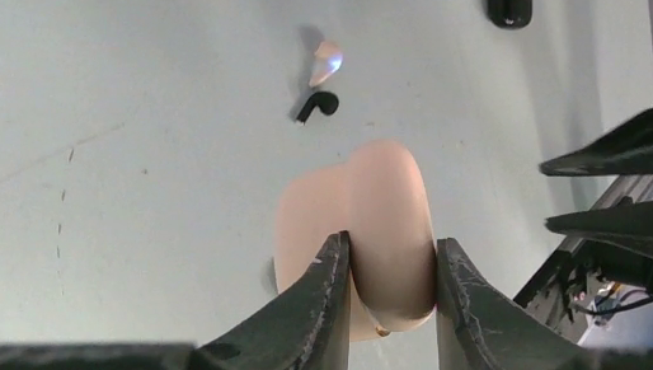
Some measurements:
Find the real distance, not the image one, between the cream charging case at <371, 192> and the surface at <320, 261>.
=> 2.9 cm
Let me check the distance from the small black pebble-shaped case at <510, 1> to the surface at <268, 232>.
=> 29.0 cm
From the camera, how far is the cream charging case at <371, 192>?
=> 14.3 cm
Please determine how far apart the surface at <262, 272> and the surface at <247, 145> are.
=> 7.9 cm
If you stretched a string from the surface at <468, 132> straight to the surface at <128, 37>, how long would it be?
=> 28.6 cm
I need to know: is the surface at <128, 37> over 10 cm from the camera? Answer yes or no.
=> Yes
